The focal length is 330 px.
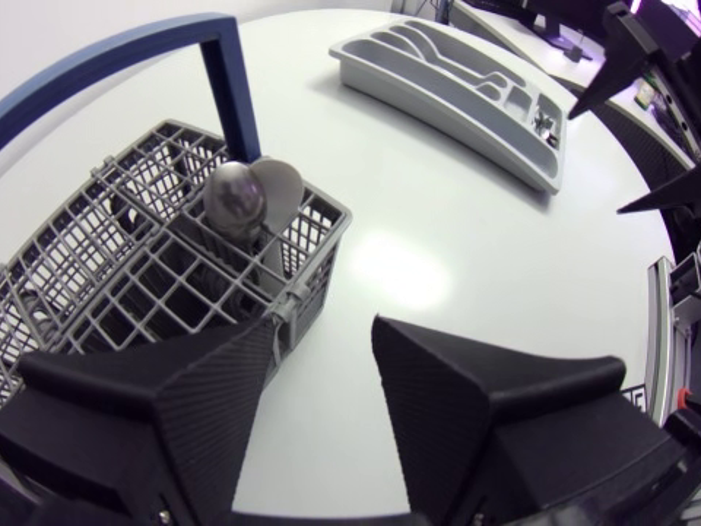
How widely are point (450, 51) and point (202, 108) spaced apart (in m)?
0.47

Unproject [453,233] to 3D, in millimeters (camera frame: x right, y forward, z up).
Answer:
(105, 324, 29)

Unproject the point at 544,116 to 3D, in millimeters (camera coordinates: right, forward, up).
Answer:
(368, 497, 262)

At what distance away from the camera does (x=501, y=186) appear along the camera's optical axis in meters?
0.37

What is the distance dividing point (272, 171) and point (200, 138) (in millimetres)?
78

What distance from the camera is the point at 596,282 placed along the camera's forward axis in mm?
324

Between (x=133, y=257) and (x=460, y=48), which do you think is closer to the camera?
(x=133, y=257)

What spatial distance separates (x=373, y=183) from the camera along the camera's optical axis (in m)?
0.34

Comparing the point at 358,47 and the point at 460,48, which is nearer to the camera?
the point at 358,47

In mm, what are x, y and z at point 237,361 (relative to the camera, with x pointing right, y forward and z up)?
(-27, 76, -25)

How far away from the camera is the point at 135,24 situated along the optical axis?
1.161ft

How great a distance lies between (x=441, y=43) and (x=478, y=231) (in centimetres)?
43.3

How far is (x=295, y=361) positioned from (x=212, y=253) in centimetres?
12.1

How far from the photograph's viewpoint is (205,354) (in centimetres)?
6.0

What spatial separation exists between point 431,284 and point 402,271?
1.15 inches

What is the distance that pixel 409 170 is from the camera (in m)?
0.36

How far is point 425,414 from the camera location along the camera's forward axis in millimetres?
66

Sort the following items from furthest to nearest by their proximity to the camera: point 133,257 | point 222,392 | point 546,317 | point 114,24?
point 114,24, point 546,317, point 133,257, point 222,392

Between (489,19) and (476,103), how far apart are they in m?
0.82

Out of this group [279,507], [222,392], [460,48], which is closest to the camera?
[222,392]

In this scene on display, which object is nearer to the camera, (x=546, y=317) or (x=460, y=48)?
(x=546, y=317)

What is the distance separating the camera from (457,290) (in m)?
0.29

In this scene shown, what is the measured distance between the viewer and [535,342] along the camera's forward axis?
275 mm
